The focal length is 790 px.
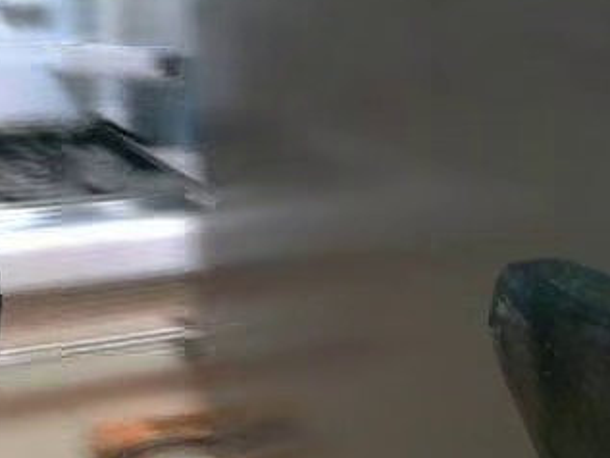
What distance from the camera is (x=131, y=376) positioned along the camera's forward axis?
0.65 m

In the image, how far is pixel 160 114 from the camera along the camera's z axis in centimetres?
91.6

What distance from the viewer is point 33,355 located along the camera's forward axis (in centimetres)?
60.1

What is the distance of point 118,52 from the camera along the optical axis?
79.9 cm

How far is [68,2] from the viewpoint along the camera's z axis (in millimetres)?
837

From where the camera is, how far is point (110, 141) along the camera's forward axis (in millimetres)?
870
